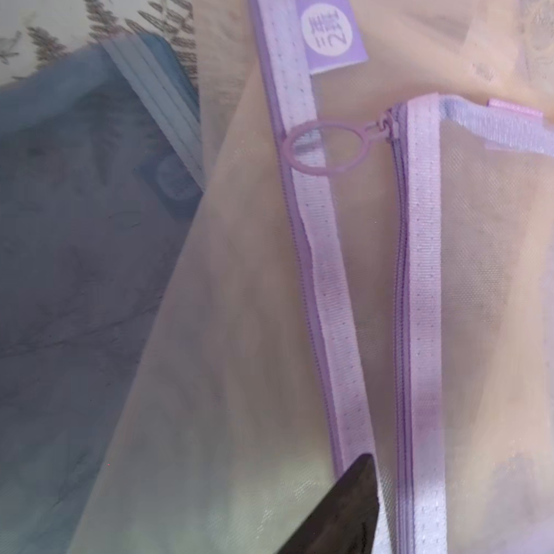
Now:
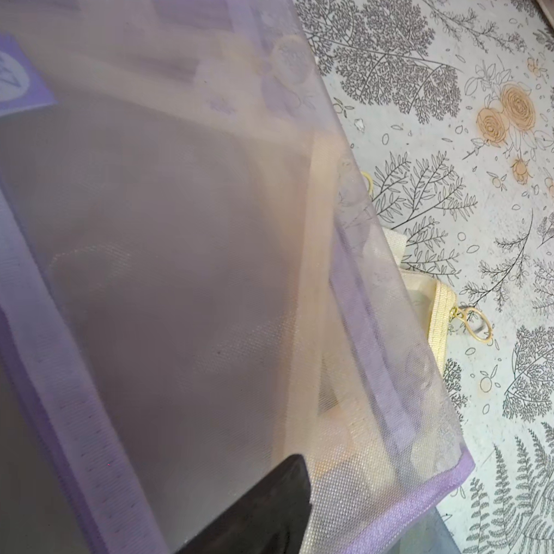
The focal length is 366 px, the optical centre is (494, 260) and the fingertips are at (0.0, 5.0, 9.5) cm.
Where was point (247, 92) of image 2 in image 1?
[505, 57]
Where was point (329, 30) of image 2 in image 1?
out of view
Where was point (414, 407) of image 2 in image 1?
out of view
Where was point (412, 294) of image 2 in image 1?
out of view
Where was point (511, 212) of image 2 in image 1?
out of view
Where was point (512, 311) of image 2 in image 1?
out of view
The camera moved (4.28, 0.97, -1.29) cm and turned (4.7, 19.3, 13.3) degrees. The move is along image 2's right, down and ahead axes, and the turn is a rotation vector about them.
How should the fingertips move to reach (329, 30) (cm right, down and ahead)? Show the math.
In image 1: out of view, so can't triangulate
Estimated depth ≈ 21.4 cm
Right of the camera ≈ -9.6 cm
Down from the camera ≈ -12.6 cm
From the fingertips = (right, down, depth) - fingertips = (-9.6, -12.6, 21.4) - (0.0, 5.0, 9.5) = (-9.6, -17.6, 11.9) cm
Would the fingertips close on that exact spot? no
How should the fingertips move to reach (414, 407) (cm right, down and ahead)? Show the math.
In image 1: out of view, so can't triangulate
Estimated depth ≈ 19.8 cm
Right of the camera ≈ -4.3 cm
Down from the camera ≈ 7.4 cm
From the fingertips = (right, down, depth) - fingertips = (-4.3, 7.4, 19.8) - (0.0, 5.0, 9.5) = (-4.3, 2.4, 10.3) cm
Would the fingertips close on that exact spot? no
